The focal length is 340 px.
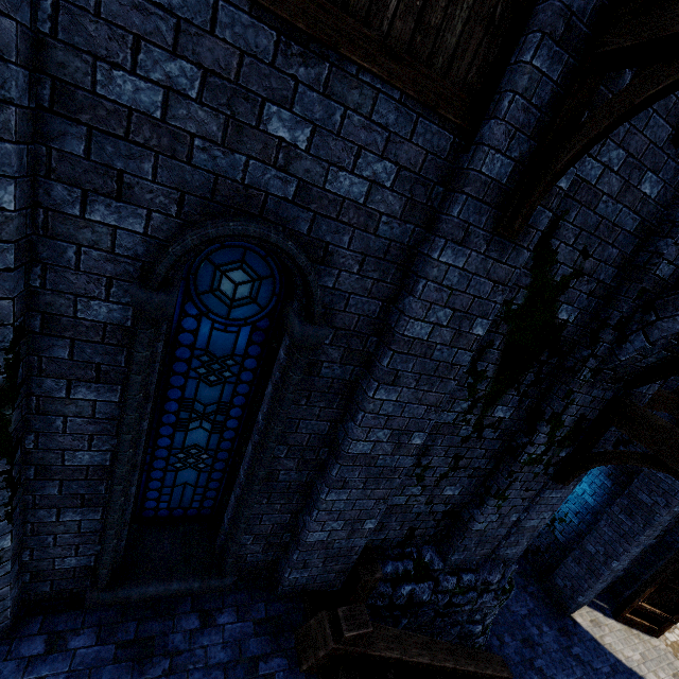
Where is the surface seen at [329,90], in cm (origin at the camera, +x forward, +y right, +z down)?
(239, -7, -175)

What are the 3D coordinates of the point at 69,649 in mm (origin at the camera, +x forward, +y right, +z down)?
(3543, -2818, 3238)

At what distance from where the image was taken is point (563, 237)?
3.65 m

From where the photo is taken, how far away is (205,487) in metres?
4.32

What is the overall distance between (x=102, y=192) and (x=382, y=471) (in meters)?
3.79

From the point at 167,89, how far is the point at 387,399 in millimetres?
3065

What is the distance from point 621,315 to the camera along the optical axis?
417 cm

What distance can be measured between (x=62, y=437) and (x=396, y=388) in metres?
3.09

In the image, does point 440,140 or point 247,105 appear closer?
point 247,105

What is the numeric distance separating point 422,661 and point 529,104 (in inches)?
274

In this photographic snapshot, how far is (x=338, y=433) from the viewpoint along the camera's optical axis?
154 inches

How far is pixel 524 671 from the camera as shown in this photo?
26.1ft

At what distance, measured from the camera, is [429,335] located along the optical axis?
10.9 ft

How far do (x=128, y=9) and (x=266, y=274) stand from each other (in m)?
1.92

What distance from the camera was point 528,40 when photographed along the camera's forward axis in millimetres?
2436

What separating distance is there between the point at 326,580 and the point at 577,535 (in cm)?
904

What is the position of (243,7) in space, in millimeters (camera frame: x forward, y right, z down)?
(2062, -583, -2014)

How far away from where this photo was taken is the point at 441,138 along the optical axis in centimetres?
278

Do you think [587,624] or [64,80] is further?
[587,624]

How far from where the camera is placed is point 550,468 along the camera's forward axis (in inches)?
210

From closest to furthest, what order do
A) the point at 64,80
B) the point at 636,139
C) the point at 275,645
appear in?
1. the point at 64,80
2. the point at 636,139
3. the point at 275,645

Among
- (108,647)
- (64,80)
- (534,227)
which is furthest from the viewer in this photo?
(108,647)

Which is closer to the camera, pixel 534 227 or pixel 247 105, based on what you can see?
pixel 247 105
